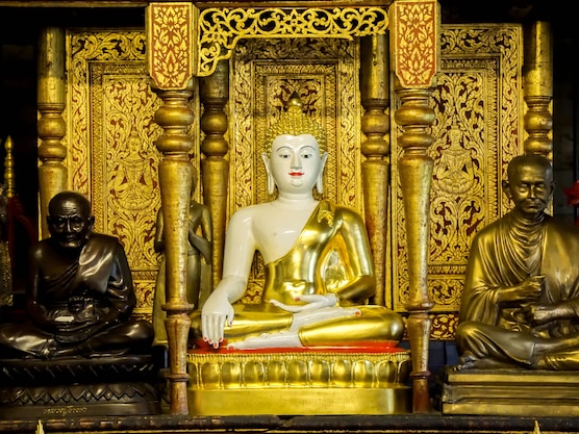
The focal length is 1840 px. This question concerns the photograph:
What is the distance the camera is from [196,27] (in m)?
9.82

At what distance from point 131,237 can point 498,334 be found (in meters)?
2.46

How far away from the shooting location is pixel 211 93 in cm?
1090

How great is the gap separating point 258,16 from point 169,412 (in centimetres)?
220

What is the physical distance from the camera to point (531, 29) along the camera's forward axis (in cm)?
1092

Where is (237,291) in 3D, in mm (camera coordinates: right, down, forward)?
(-291, 423, 10384)

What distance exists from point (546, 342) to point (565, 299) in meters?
0.42

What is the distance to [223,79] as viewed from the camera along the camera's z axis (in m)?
10.9

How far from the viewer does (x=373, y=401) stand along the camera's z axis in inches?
387

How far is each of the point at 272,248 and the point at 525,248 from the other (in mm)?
1443

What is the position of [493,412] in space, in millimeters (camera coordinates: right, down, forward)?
(1069, 1028, 9653)

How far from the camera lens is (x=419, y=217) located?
987cm

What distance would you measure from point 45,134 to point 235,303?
152 cm

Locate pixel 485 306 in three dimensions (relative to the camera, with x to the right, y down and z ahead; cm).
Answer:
(108, 49, 1009)

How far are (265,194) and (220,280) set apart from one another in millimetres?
593

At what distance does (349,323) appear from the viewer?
32.7 feet

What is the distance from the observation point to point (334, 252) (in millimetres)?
10616

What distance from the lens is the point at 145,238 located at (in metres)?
11.1
